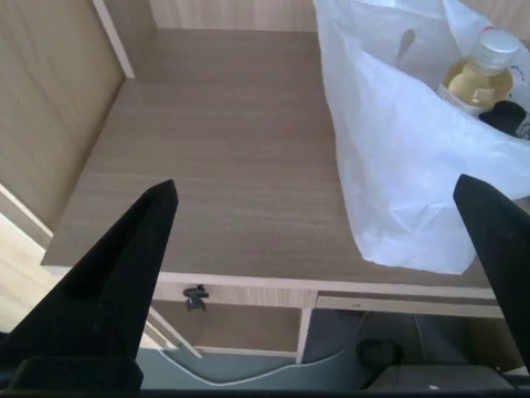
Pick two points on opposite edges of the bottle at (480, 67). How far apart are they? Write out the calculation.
True span ≈ 5.6 cm
Opposite edges: (463, 58), (511, 85)
Span in pixels = √((511 − 463)² + (85 − 58)²) = 55 px
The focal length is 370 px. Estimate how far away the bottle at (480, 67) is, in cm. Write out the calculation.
Distance = focal length × true span / span in pixels = 370 × 5.6 / 55 = 37.7 cm
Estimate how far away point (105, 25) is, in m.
0.504
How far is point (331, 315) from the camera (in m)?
1.079
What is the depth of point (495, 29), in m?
0.354
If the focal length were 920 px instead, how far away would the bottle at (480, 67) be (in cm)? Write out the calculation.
Distance = focal length × true span / span in pixels = 920 × 5.6 / 55 = 93.7 cm
